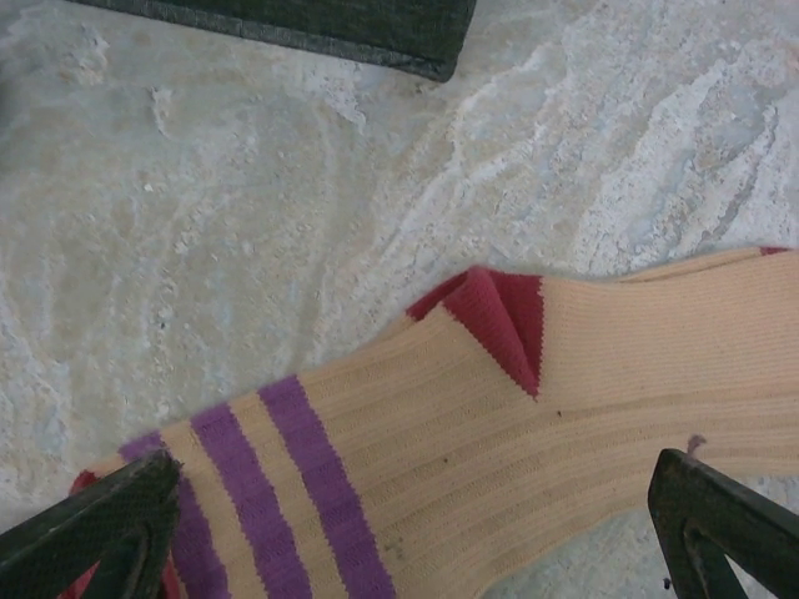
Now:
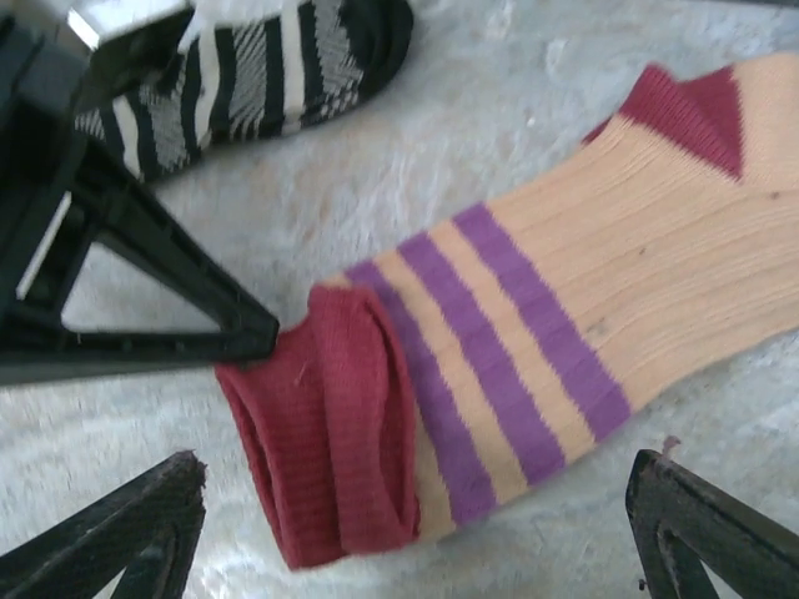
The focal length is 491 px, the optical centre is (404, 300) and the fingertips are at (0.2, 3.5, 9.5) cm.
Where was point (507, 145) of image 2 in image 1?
[125, 217]
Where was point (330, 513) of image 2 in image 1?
out of view
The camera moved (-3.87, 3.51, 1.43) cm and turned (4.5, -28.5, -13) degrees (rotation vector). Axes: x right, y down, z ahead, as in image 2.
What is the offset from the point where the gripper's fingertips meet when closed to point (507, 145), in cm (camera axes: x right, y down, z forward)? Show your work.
In image 1: (125, 217)
Lens distortion: small
With the camera's turn undone = (125, 217) rotated by (-4.5, 28.5, 13) degrees = (412, 238)
Shift in x = 412 - 507 = -95 px
Pixels from centre = 412 - 404 = 8 px
Depth = (focal length * move right - pixels from centre * move ahead) / shift = (491 * (-3.87) - 8 * 1.43) / (-95) = (-1900.17 - 11.44) / (-95) = -1911.61 / (-95) = 20.1 cm
Right of the camera = (x - centre x) * depth / focal length = (507 - 404) * 20.1 / 491 = 4.2 cm
Down from the camera = (y - centre y) * depth / focal length = (145 - 300) * 20.1 / 491 = -6.3 cm
Offset = (right, down, depth) - fingertips = (4.2, -6.3, 20.1) - (0.2, 3.5, 9.5) = (4.0, -9.8, 10.6) cm
Would closing now pinch that exact spot? no
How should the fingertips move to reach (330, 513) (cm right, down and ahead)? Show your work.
In image 1: out of view, so can't triangulate
Depth ~ 13.6 cm
Right of the camera = (x - centre x) * depth / focal length = (330 - 404) * 13.6 / 491 = -2.0 cm
Down from the camera = (y - centre y) * depth / focal length = (513 - 300) * 13.6 / 491 = 5.9 cm
Offset = (right, down, depth) - fingertips = (-2.0, 5.9, 13.6) - (0.2, 3.5, 9.5) = (-2.2, 2.4, 4.1) cm
Would closing now pinch that exact spot? no
